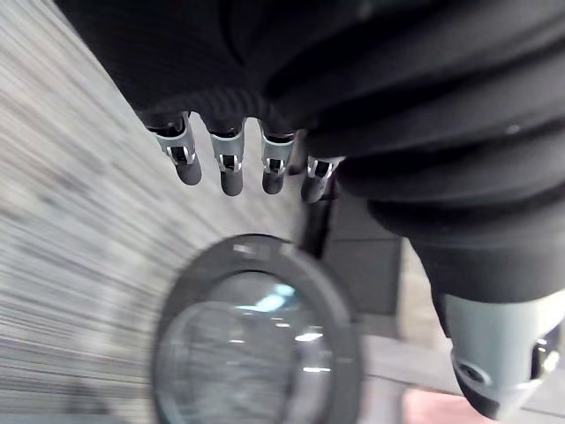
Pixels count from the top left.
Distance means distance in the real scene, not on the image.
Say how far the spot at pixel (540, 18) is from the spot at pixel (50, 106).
around 73.7 cm
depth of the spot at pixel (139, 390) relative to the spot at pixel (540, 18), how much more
around 61.8 cm
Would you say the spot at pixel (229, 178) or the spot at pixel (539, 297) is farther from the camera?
the spot at pixel (229, 178)
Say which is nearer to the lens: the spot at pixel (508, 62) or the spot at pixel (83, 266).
the spot at pixel (508, 62)
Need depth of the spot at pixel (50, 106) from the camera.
around 53.0 cm
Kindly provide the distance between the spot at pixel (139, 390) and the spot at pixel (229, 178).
around 72.4 cm
